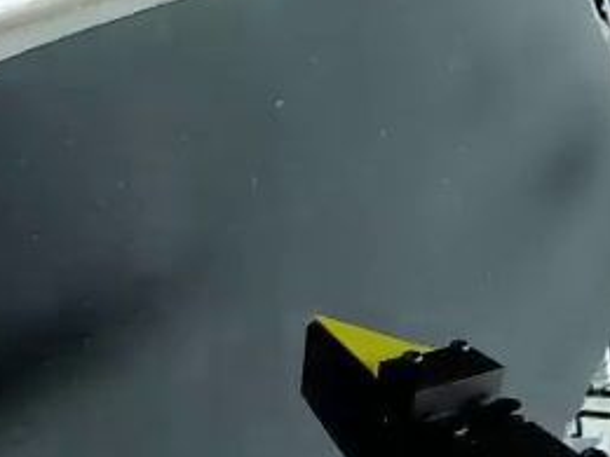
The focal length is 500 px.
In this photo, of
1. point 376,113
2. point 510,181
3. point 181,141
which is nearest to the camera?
point 181,141

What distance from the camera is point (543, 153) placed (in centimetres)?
37.0

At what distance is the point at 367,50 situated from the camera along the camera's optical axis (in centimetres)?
26.0

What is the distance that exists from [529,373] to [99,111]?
345 mm

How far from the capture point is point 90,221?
0.172m

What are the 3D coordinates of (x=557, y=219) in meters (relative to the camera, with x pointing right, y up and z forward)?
(0.214, -0.001, 0.376)

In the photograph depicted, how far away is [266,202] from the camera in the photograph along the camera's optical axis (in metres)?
0.216

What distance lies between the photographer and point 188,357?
0.192 metres

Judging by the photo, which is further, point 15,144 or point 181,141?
point 181,141

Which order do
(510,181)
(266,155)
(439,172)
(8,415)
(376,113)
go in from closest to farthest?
(8,415) → (266,155) → (376,113) → (439,172) → (510,181)

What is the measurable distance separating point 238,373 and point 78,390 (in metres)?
0.067

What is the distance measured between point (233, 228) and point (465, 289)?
0.162 m

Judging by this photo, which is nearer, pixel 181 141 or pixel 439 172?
pixel 181 141

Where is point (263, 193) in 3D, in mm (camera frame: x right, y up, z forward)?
(-18, 15, 216)

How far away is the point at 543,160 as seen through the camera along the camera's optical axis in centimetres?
36.8

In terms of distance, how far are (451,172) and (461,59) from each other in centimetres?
8.1

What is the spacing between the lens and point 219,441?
7.82 inches

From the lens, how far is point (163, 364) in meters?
0.186

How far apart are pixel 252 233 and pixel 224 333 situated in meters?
0.044

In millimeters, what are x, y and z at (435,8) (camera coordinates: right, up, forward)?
(96, 139, 304)

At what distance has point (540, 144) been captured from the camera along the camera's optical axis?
0.369 meters

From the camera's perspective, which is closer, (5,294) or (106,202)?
(5,294)
